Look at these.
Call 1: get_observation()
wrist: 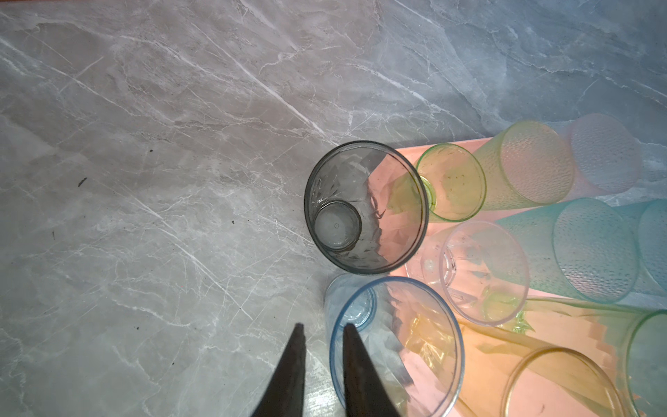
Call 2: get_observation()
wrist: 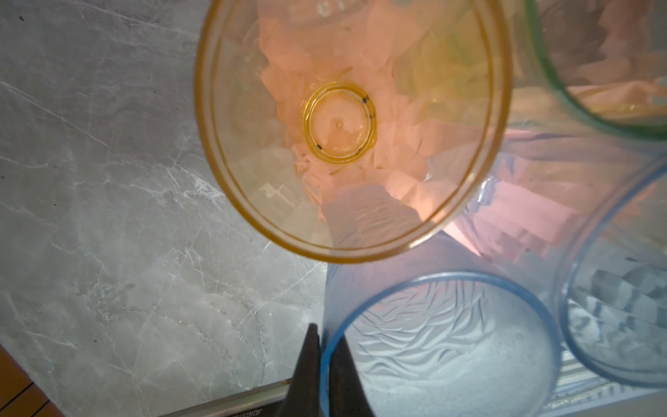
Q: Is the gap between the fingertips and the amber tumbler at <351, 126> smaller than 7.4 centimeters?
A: No.
